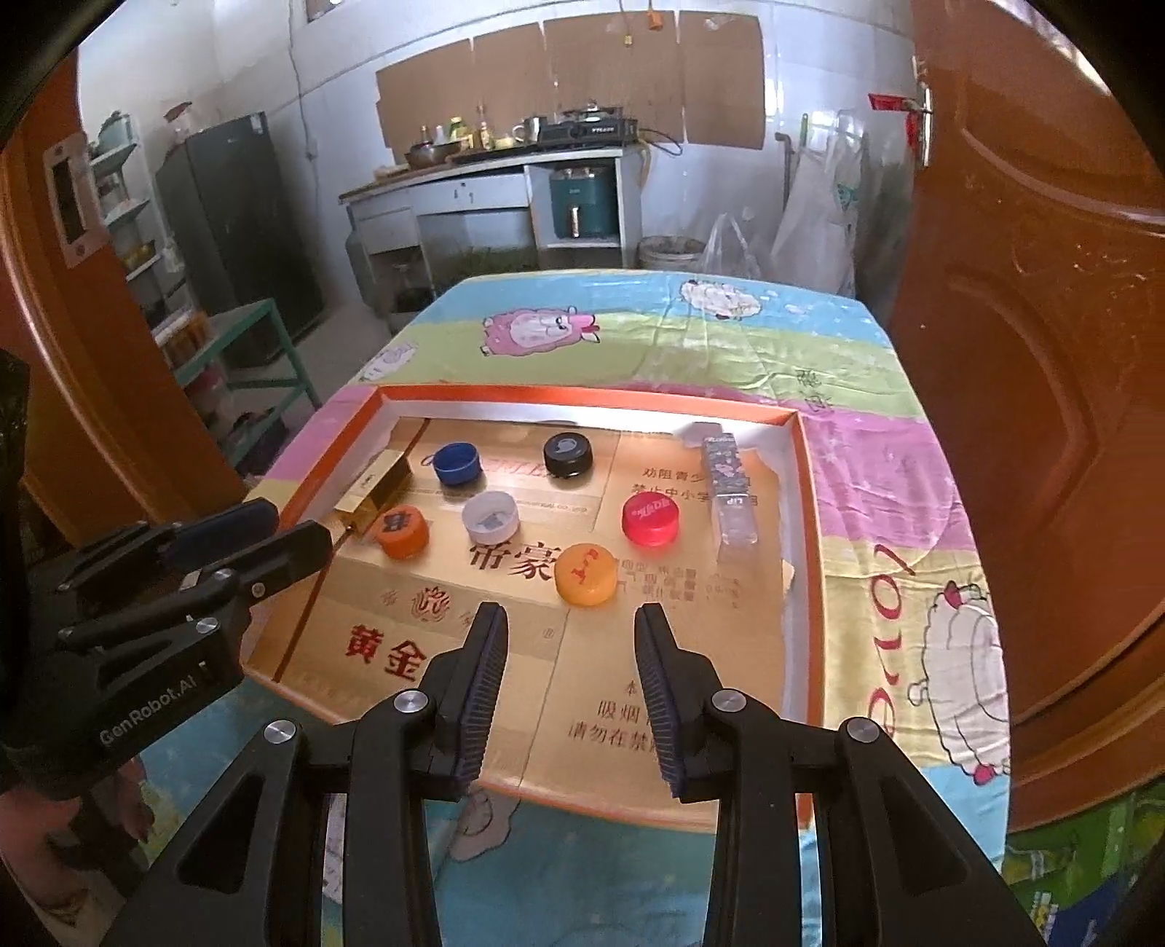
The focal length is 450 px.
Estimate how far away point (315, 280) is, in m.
2.224
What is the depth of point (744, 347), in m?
0.364
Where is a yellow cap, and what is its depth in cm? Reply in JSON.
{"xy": [584, 570], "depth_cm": 20.8}
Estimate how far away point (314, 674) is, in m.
0.198
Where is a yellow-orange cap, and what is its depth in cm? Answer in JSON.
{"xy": [402, 534], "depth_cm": 23.2}
